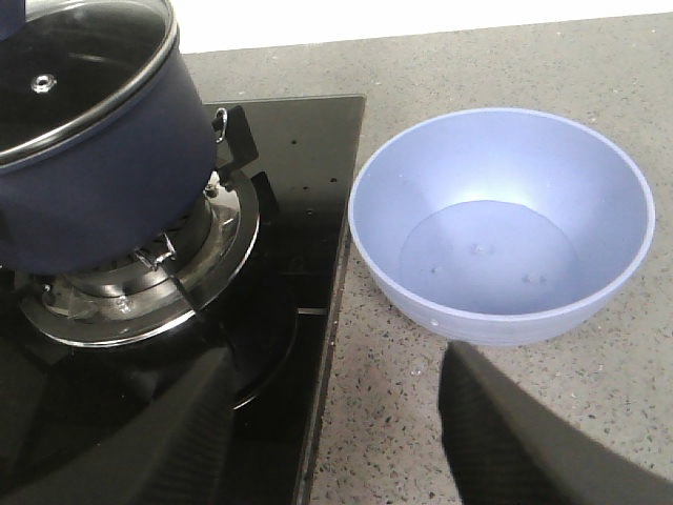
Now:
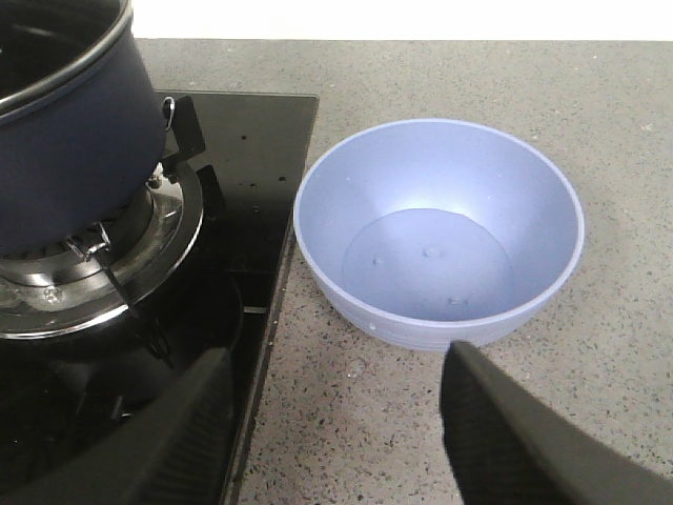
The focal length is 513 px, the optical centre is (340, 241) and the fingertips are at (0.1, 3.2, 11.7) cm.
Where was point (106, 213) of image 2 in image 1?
[167, 225]
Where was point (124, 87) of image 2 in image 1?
[175, 105]
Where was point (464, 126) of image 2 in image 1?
[517, 114]
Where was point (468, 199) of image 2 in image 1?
[526, 187]
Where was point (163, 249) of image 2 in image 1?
[224, 256]
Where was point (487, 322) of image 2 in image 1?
[553, 314]
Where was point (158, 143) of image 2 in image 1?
[210, 156]
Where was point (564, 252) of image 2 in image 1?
[633, 238]
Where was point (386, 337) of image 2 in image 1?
[449, 333]
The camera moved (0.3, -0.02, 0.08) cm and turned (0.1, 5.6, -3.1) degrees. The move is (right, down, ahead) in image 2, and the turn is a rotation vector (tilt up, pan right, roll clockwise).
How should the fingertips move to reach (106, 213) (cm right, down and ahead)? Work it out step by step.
Match in image 1: (167, 225)
Lens distortion: small
Corrected for the turn = (167, 225) rotated by (-0.1, -5.6, 3.1) degrees = (110, 214)
Parallax in x = 110 - 106 = 4 px, too small to triangulate
Depth by eye ≈ 28.4 cm
Right of the camera ≈ -12.8 cm
Down from the camera ≈ -1.6 cm
From the fingertips = (right, down, depth) - fingertips = (-12.8, -1.6, 28.4) - (0.1, 3.2, 11.7) = (-12.9, -4.8, 16.7) cm
Would closing now pinch that exact spot? no
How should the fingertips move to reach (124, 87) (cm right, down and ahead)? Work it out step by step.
Match in image 1: (175, 105)
Lens distortion: small
Corrected for the turn = (175, 105) rotated by (-0.1, -5.6, 3.1) degrees = (126, 91)
Parallax in y = 91 - 87 = 4 px, too small to triangulate
Depth by eye ≈ 26.4 cm
Right of the camera ≈ -11.0 cm
Down from the camera ≈ -7.8 cm
From the fingertips = (right, down, depth) - fingertips = (-11.0, -7.8, 26.4) - (0.1, 3.2, 11.7) = (-11.1, -11.0, 14.7) cm
Would closing now pinch that exact spot? no
